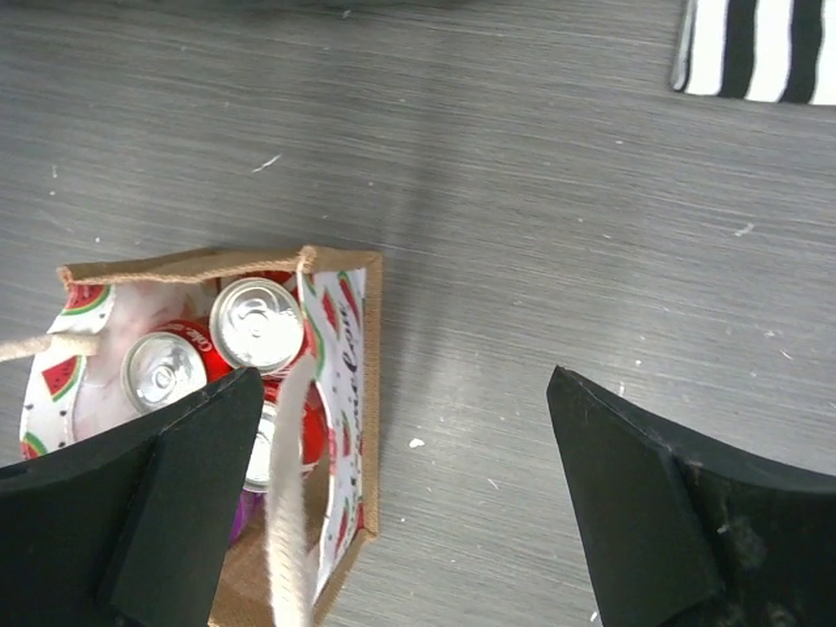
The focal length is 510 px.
the drink can at [175, 358] along-axis offset from the gripper tips - 8.7 cm
TCP lateral offset to the striped cloth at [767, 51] - right 22.6 cm
the canvas bag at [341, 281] range from camera - 32.0 cm
the drink can at [175, 358] side relative to gripper (left/right) - left
viewer distance to the striped cloth - 31.9 cm
sideways move to the canvas bag - left 4.1 cm
